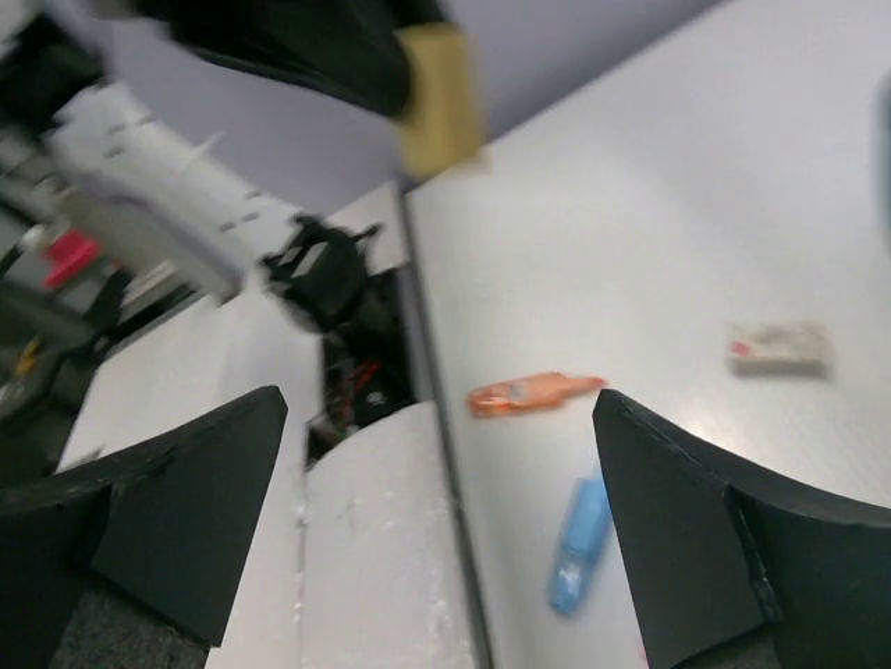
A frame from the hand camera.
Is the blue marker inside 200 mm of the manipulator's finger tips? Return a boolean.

false

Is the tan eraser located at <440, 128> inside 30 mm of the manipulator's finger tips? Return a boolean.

false

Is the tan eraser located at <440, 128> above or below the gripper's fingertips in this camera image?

above

